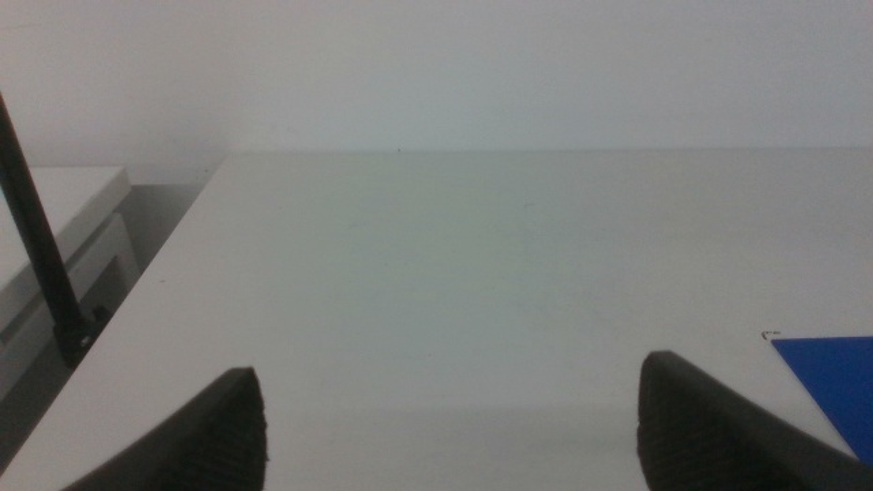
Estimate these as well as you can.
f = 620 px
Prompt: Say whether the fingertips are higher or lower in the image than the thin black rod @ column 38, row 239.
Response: lower

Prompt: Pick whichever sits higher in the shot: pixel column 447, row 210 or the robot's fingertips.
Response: pixel column 447, row 210

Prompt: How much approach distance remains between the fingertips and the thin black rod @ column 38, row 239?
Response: about 0.272 m

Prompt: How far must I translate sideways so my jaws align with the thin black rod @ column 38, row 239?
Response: 0.256 m left

